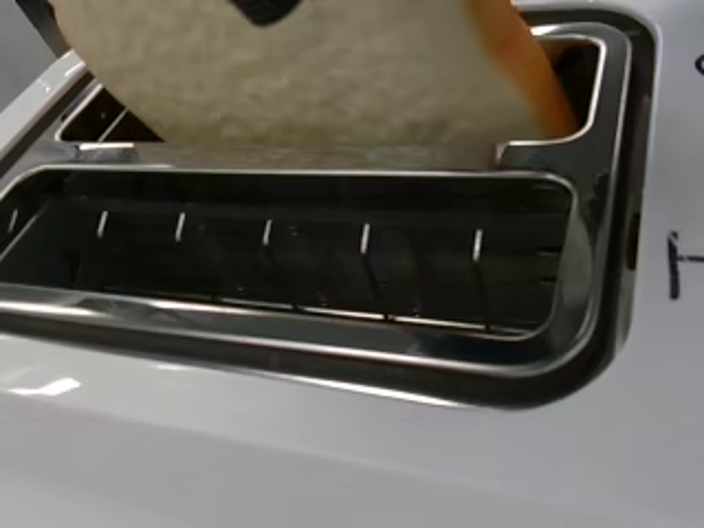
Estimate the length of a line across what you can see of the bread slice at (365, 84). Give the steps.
Physical size ≈ 10.1 cm
Edges: (104, 84), (559, 84)
Apparent size = 559 - 104 = 455 px
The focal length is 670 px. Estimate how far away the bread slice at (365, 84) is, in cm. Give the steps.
Distance = focal length × physical size / apparent size = 670 × 10.1 / 455 = 14.9 cm
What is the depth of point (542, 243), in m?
0.132
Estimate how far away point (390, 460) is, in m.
0.090
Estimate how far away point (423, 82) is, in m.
0.131
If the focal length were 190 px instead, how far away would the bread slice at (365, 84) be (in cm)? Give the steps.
Distance = focal length × physical size / apparent size = 190 × 10.1 / 455 = 4.2 cm
